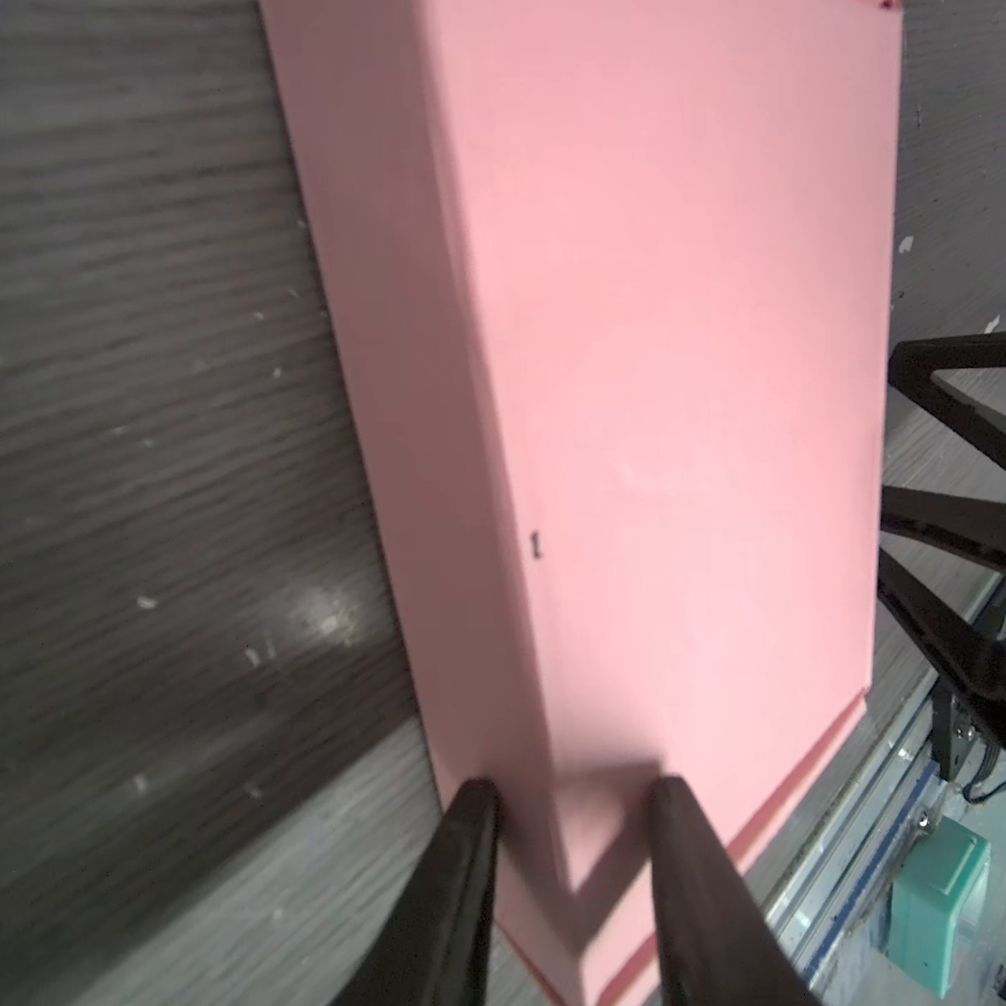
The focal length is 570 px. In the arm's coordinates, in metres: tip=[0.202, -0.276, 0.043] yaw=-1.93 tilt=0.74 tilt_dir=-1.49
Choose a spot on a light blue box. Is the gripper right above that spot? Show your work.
Light blue box: at (936, 903)
Going straight down, the gripper lands at: (563, 818)
Offset right in the image ≈ 0.251 m
Offset up in the image ≈ -0.180 m
Image right, in the arm's axes = (cos(yaw), sin(yaw)) = (cos(-1.93), sin(-1.93)) = (-0.352, -0.936)
Image up, in the arm's axes = (-sin(yaw), cos(yaw)) = (0.936, -0.352)
Move = offset right × image right + offset up × image up = 0.251 × (-0.352, -0.936) + (-0.180) × (0.936, -0.352) = (-0.257, -0.172) m
Target = tip + move = (0.202, -0.276) + (-0.257, -0.172) = (-0.055, -0.448) m
Length of the move = √((-0.257)² + (-0.172)²) = 0.309 m
Lined up (within 0.02 m)? 0.309 ≥ 0.02, so no
